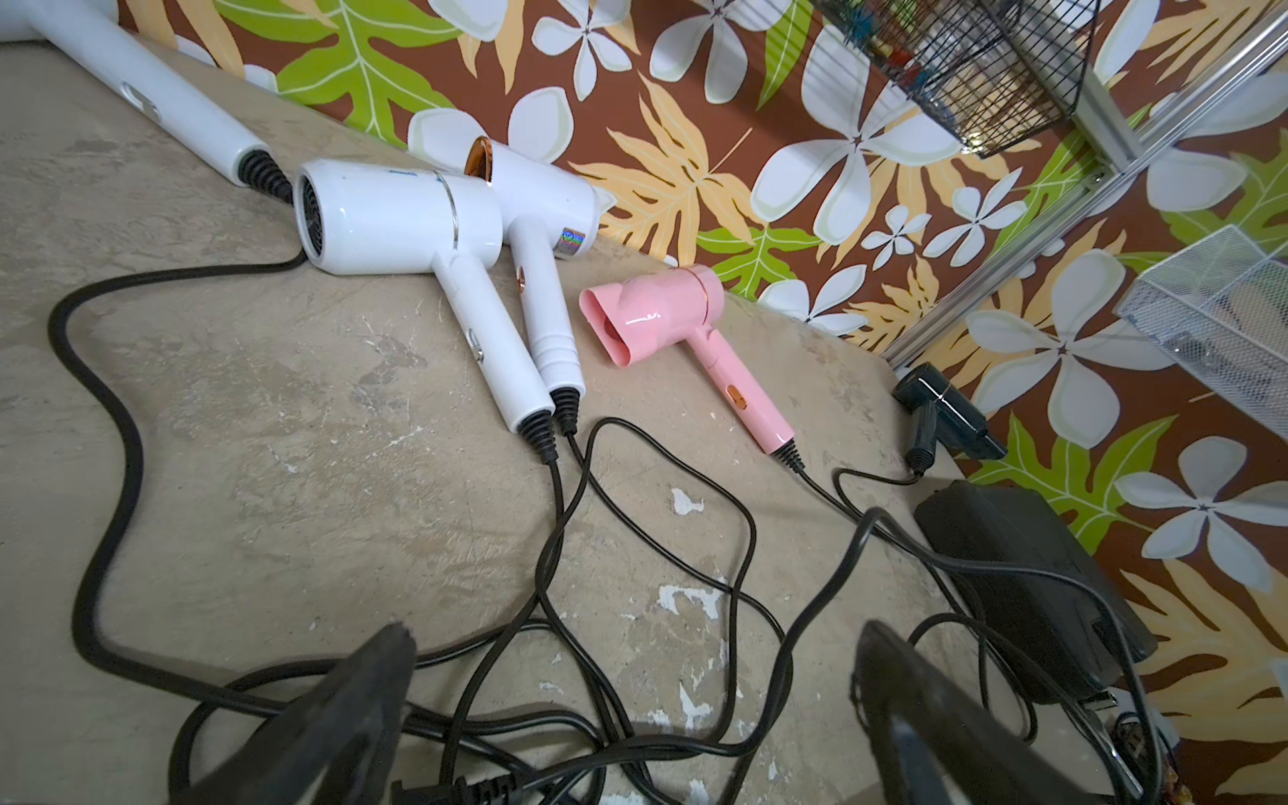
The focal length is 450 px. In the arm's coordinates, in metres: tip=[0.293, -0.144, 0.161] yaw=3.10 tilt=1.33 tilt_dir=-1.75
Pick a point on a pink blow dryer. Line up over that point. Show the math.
Pink blow dryer: at (651, 311)
Going straight down, the gripper lands at: (462, 773)
Offset right in the picture ≈ 0.062 m
Offset up in the picture ≈ 0.290 m
Picture right, in the arm's axes = (cos(yaw), sin(yaw)) = (cos(3.10), sin(3.10)) = (-0.999, 0.042)
Picture up, in the arm's axes = (-sin(yaw), cos(yaw)) = (-0.042, -0.999)
Move = offset right × picture right + offset up × picture up = 0.062 × (-0.999, 0.042) + 0.290 × (-0.042, -0.999) = (-0.074, -0.287) m
Target = tip + move = (0.293, -0.144) + (-0.074, -0.287) = (0.219, -0.431) m
Distance to move = √((-0.074)² + (-0.287)²) = 0.296 m
Lined up before the move (within 0.02 m)? 0.296 ≥ 0.02, so no
